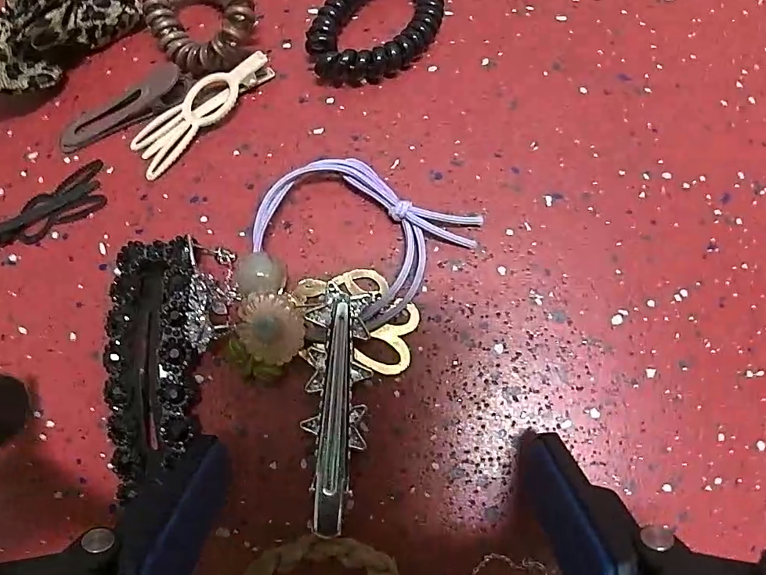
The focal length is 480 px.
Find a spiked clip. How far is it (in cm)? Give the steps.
Location: (334, 410)
Edge pixels: (330, 536), (340, 289)
Apparent span = sqrt((340 - 330)^2 + (536 - 289)^2) = 247 px
Physical span: about 6.3 cm
Distance = focal length * physical span / apparent span = 480 * 6.3 / 247 = 12.2 cm
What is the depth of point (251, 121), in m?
0.144
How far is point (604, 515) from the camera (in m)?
0.079
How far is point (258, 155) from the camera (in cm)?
14.2
